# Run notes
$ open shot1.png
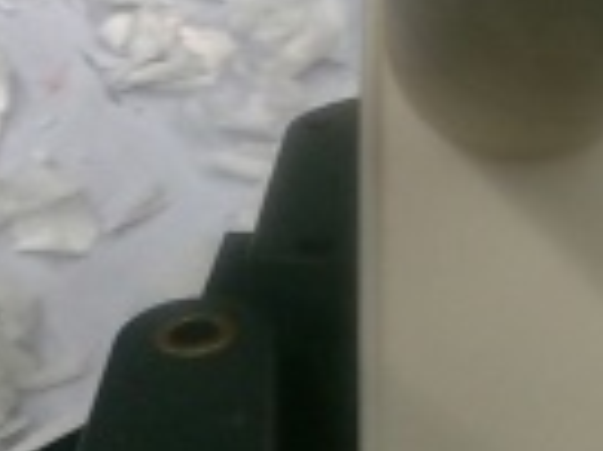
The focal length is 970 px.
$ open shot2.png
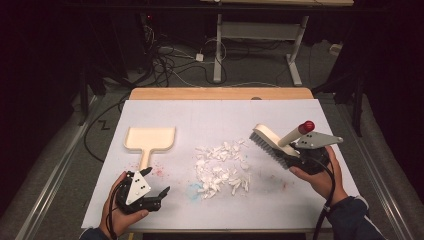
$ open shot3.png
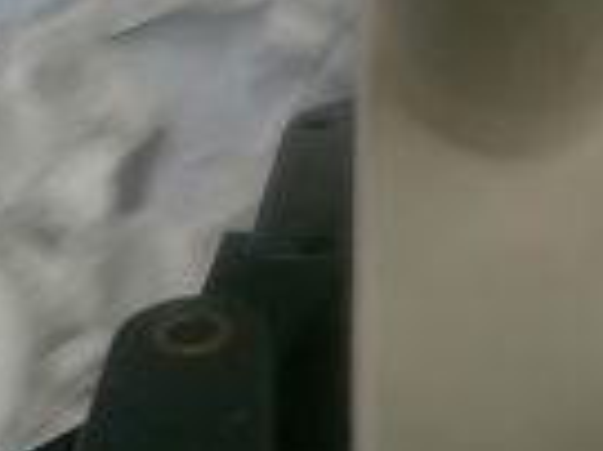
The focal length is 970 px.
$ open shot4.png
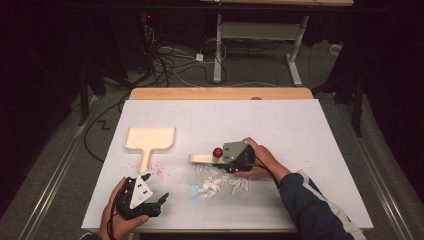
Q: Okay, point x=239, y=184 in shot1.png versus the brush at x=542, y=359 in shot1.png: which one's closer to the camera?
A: The brush at x=542, y=359 in shot1.png is closer.
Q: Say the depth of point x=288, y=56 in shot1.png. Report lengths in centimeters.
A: Point x=288, y=56 in shot1.png sits about 29.2 cm away.
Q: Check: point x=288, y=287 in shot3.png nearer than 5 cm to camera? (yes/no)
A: no
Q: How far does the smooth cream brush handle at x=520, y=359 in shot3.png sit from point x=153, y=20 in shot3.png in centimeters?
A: I'd say 9.4 cm.
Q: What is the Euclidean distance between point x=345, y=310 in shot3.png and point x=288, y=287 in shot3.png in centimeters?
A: It comes to 0.5 cm.
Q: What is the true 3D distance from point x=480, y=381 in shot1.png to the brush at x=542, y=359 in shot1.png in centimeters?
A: approx 0.5 cm
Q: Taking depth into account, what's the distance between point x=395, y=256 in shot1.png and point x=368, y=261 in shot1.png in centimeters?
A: They're about 0.2 cm apart.
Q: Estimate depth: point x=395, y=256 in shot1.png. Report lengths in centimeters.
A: About 8.2 cm.
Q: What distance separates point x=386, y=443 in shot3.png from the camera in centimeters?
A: That's 7.5 cm.
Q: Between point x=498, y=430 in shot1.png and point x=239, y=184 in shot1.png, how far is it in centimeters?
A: I get 19.5 cm.
